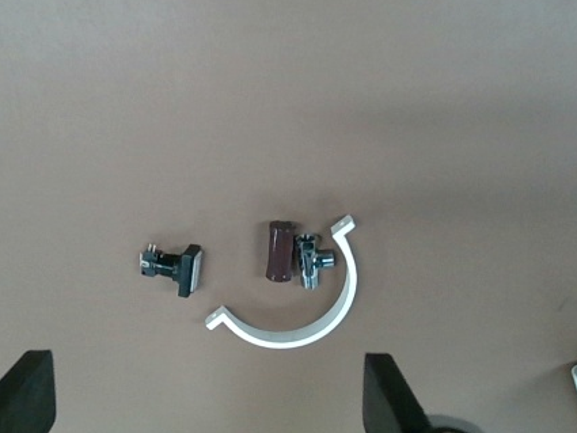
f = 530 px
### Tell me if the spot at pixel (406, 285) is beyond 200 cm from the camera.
No

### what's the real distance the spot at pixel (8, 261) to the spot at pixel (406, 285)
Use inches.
17.6 in

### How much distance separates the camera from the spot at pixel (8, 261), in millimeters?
566 mm

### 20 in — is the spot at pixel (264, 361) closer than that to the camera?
No

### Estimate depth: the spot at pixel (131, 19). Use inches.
19.6 in

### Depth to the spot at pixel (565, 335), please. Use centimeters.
64.3 cm

